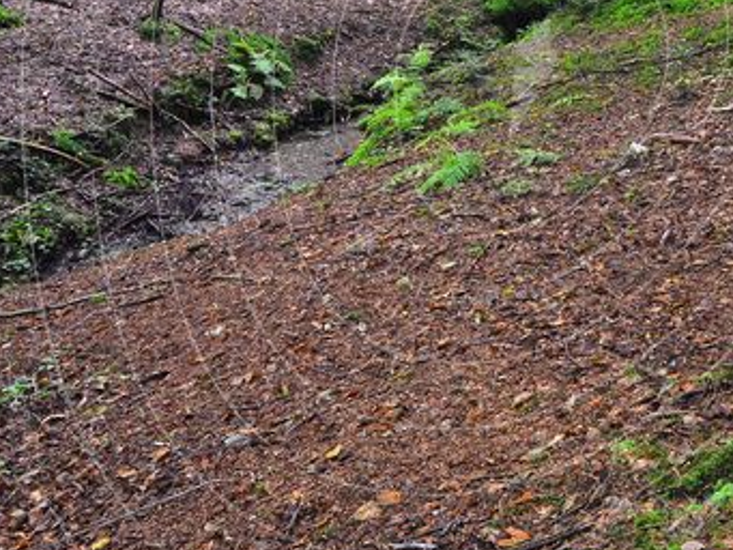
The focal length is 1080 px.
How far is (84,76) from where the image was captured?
10.5 meters

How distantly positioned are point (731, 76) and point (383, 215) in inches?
115

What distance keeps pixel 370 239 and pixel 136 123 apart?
12.1 feet

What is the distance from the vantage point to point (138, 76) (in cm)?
1069

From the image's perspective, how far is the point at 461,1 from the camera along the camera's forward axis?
12551 mm

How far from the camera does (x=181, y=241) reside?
8.65m

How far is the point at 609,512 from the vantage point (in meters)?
3.65

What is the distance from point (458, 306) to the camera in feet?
19.6

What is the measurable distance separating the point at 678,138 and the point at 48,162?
17.5 ft

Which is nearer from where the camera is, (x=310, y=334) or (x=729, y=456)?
(x=729, y=456)

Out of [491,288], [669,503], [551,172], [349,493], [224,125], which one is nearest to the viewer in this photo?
[669,503]

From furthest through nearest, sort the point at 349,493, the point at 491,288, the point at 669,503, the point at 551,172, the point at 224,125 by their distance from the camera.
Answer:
the point at 224,125 > the point at 551,172 > the point at 491,288 > the point at 349,493 > the point at 669,503

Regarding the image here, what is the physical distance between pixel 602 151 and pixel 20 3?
667 cm

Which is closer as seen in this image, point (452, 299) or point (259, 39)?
point (452, 299)

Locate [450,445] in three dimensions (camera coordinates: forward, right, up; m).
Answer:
(4.50, 0.35, -0.69)

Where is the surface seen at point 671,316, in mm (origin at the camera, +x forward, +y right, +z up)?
(4943, 1420, -203)

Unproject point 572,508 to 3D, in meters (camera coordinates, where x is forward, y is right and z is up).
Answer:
(3.76, 0.71, -0.80)

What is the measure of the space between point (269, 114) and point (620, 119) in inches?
156

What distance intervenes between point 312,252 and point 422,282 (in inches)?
48.5

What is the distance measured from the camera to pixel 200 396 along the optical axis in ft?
19.1

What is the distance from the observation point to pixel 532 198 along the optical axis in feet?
23.4

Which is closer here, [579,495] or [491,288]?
[579,495]

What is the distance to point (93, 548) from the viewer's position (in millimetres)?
4620
